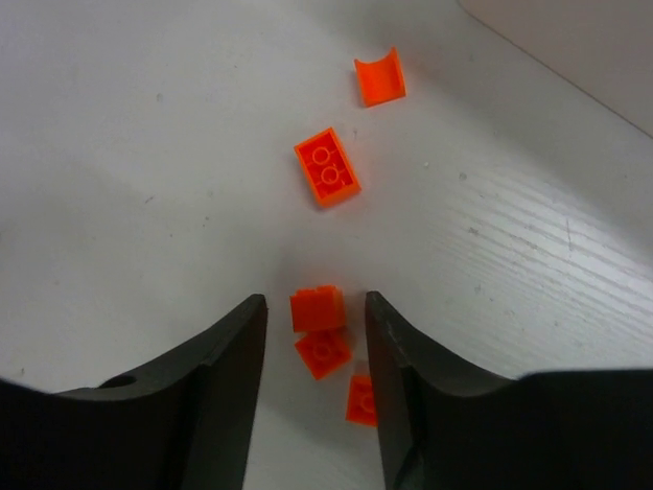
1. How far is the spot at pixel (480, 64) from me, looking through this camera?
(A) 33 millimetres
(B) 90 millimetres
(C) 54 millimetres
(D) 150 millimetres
(D) 150 millimetres
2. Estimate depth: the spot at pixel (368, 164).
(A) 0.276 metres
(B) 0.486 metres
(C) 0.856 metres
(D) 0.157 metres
(D) 0.157 metres
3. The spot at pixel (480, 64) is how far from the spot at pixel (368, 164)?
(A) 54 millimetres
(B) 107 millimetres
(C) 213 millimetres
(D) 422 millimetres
(A) 54 millimetres
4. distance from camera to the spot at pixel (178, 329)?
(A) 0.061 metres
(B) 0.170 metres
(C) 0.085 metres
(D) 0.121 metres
(B) 0.170 metres
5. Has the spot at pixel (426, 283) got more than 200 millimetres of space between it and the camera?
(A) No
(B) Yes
(A) No
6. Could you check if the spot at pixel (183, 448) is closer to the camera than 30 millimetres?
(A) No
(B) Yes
(A) No
